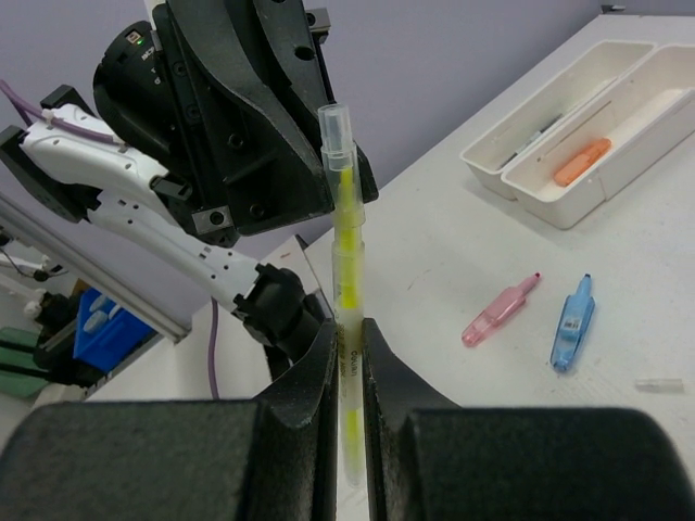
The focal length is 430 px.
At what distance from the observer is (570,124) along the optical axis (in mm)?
536

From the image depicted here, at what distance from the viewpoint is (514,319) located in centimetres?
47.2

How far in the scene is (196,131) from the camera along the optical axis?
177 mm

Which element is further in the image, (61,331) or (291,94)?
(61,331)

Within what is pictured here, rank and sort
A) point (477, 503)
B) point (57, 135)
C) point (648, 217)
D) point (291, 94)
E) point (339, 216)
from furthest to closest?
point (648, 217), point (57, 135), point (291, 94), point (339, 216), point (477, 503)

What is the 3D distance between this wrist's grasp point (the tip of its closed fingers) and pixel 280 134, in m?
0.066

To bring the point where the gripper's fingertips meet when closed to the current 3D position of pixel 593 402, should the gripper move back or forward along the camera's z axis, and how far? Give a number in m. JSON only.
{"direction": "forward", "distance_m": 0.226}

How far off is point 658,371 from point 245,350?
21.95 inches

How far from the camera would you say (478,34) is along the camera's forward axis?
2.489ft

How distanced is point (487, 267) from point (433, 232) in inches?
4.78

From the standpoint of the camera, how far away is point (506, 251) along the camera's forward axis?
1.772ft

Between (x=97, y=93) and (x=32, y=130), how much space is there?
211 mm

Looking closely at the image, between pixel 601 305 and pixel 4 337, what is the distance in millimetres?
2703

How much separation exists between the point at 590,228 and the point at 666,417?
22.7cm

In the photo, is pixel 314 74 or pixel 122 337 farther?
pixel 122 337

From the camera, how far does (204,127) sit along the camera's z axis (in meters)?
0.171

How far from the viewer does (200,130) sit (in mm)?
175

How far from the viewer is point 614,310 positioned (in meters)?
0.417

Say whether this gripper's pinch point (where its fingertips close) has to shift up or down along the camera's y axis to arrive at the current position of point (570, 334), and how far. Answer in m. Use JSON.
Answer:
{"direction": "down", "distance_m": 0.048}

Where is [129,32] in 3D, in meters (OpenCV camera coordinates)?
(-0.127, -0.132, 0.236)

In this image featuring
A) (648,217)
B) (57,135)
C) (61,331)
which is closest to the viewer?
(57,135)

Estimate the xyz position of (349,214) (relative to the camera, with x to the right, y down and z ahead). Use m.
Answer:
(-0.002, -0.015, 0.122)

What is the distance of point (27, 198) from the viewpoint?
0.631 m

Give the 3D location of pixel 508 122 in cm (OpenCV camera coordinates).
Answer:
(22.2, -21.1, 61.7)

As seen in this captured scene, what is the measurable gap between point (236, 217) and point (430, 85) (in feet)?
2.307

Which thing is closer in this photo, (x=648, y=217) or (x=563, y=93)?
(x=648, y=217)

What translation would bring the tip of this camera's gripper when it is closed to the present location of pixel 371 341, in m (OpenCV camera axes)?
(0.006, 0.003, -0.030)
